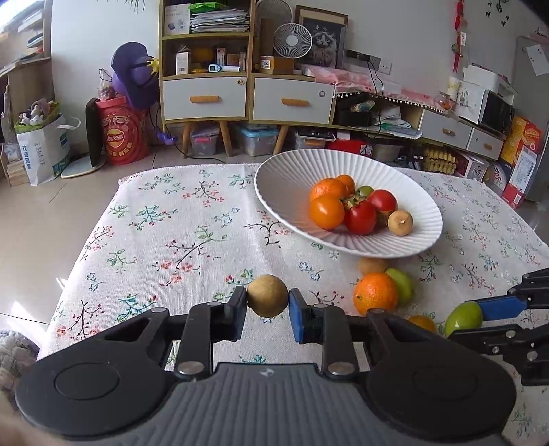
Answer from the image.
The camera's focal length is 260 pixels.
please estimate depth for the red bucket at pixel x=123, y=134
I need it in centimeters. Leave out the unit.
99.0

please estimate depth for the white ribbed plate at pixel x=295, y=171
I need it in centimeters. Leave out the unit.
30.2

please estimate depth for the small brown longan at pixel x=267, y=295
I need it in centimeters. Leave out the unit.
13.4

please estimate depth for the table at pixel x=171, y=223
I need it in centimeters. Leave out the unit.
25.9

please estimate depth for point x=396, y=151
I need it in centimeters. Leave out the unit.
123.9

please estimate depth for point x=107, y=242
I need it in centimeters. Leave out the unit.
23.0

